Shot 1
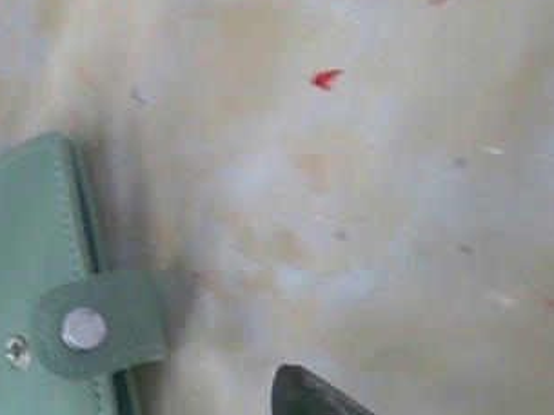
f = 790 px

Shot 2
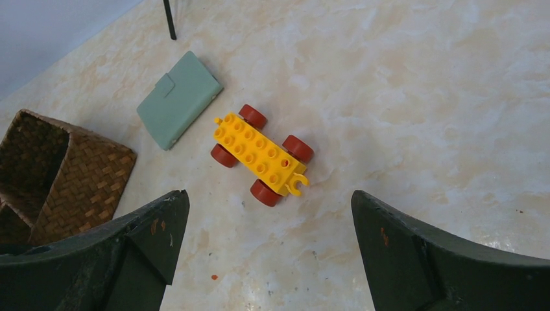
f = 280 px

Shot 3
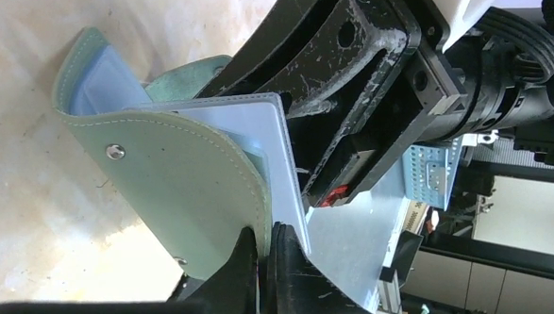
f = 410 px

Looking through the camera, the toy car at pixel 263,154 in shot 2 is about 246 millimeters away.
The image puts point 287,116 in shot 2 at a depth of 280 millimeters.
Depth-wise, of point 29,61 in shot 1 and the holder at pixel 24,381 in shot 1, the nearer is the holder at pixel 24,381 in shot 1.
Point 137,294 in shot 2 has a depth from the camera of 94 millimeters.
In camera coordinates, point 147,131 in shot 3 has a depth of 133 millimeters.
